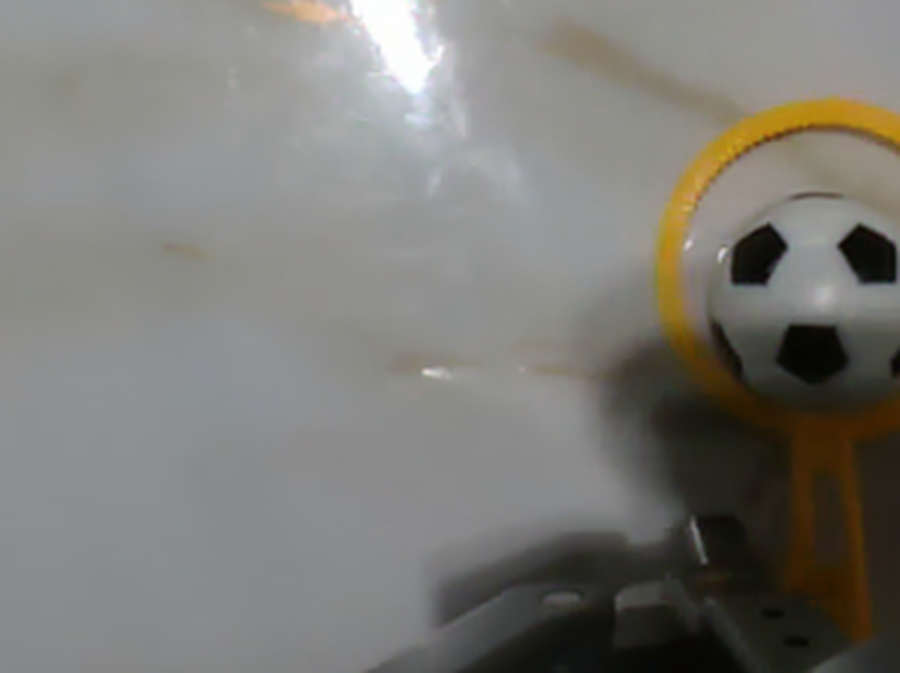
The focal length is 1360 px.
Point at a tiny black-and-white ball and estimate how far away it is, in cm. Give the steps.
Pixel: (819, 297)
Endpoints: (816, 194), (816, 408)
Size in the image = 408 - 194 = 214 px
Real size ~ 3.4 cm
Depth = focal length * real size / size in the image = 1360 * 3.4 / 214 = 21.6 cm
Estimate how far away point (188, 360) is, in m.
0.236
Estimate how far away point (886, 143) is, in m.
0.244
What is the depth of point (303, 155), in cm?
23.7
